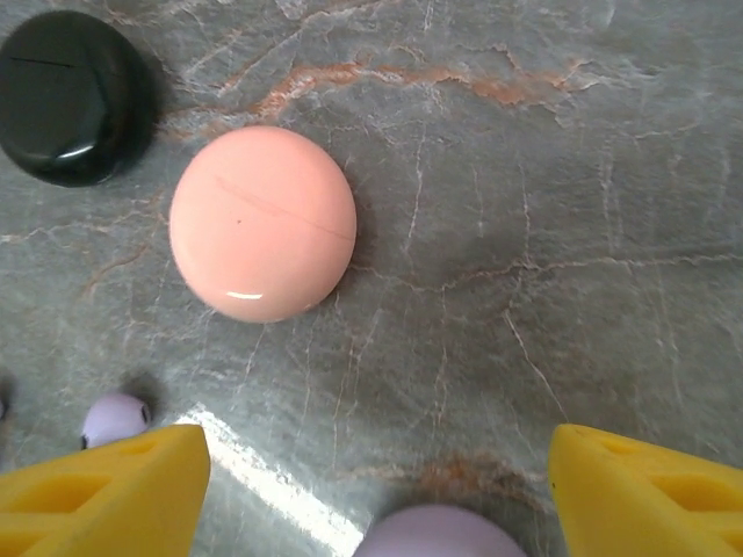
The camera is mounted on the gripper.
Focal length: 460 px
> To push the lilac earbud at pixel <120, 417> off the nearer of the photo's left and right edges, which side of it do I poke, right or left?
right
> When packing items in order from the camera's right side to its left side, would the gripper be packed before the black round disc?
yes
